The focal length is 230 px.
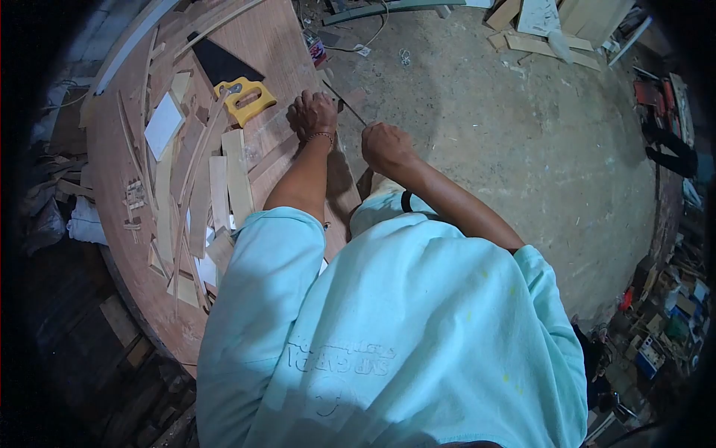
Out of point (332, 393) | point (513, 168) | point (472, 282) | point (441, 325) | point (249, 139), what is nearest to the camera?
point (332, 393)

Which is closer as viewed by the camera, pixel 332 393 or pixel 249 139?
pixel 332 393

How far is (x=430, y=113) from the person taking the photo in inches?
42.44

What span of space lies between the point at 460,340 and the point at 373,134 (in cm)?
27.5

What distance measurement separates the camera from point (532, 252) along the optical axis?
221mm

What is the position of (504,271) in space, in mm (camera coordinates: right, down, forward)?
(135, 40, 201)

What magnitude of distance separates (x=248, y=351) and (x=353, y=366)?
0.231 ft

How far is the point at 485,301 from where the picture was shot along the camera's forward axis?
183 mm

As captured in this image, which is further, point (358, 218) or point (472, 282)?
point (358, 218)

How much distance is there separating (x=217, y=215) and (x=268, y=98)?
0.295 meters

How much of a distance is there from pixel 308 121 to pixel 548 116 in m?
1.543

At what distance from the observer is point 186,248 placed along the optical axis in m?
0.504

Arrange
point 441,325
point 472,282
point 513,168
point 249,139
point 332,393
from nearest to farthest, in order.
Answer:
point 332,393 → point 441,325 → point 472,282 → point 249,139 → point 513,168

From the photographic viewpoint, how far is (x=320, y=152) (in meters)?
0.339

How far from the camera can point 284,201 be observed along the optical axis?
0.239 m

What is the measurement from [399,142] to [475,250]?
6.64 inches

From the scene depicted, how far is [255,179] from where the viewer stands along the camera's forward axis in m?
0.460

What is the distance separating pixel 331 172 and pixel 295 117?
0.139 metres

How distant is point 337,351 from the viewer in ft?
0.439

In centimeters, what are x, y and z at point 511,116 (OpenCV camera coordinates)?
(84.4, -69.3, 105.6)

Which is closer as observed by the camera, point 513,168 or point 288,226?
point 288,226

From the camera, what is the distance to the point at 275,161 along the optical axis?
17.67 inches

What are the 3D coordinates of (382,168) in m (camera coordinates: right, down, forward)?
(0.015, -0.081, 0.287)
